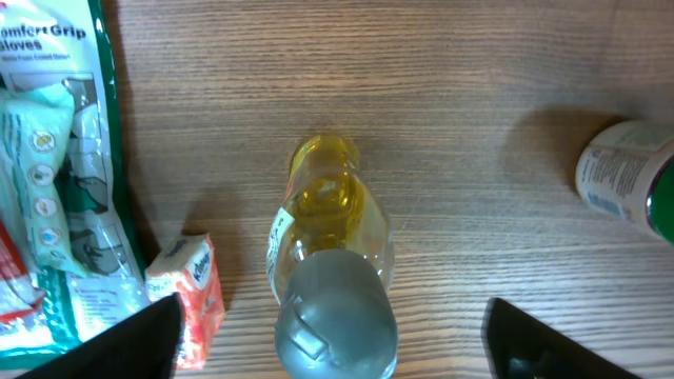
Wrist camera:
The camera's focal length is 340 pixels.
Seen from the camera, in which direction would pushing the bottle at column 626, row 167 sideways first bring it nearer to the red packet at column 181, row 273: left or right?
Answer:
Left
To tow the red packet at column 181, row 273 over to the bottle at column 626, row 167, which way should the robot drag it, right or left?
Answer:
Right
